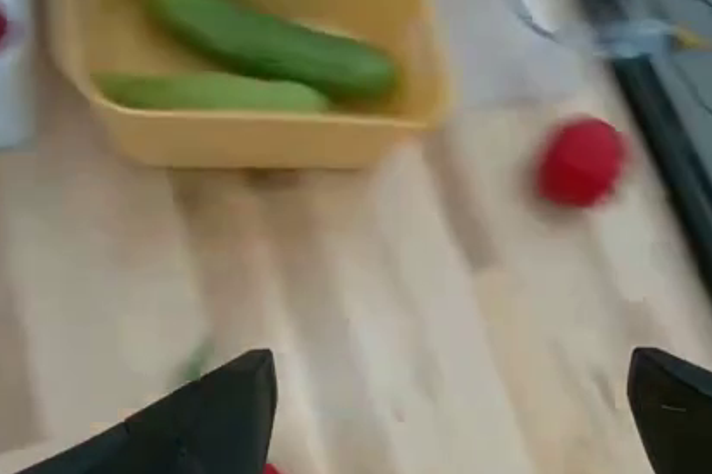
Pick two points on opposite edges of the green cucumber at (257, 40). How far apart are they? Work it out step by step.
True size ≈ 15.9 cm
Edges: (145, 0), (390, 89)
Size in the image = sqrt((390 - 145)^2 + (89 - 0)^2) = 261 px
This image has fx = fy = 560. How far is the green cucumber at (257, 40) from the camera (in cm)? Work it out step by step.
Distance = focal length * true size / size in the image = 560 * 15.9 / 261 = 34.1 cm
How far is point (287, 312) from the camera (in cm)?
33.9
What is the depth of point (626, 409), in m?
0.41
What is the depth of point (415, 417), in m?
0.35
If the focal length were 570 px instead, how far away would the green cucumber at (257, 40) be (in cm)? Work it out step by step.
Distance = focal length * true size / size in the image = 570 * 15.9 / 261 = 34.7 cm
